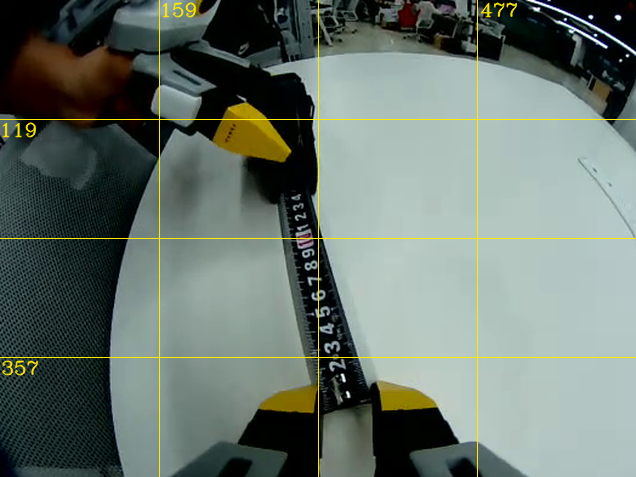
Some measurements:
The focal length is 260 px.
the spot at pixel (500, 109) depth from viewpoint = 0.284 m.
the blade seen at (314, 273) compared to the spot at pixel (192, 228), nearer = The blade seen at (314, 273).
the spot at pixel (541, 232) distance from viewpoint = 0.153 m.
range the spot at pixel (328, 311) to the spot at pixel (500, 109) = 0.394 m.
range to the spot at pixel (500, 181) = 0.191 m.
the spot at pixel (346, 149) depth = 0.233 m.
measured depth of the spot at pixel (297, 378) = 0.124 m.
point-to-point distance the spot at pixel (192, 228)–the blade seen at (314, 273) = 0.124 m.
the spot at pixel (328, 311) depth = 0.127 m.
